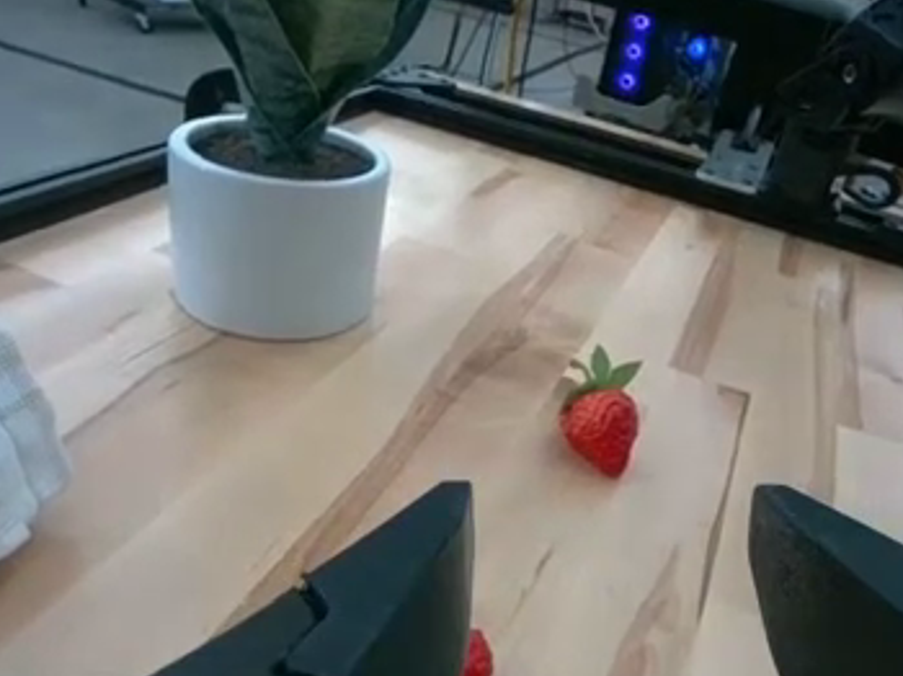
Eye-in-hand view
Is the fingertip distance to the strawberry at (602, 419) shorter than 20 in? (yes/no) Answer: yes
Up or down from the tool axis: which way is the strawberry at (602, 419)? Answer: down
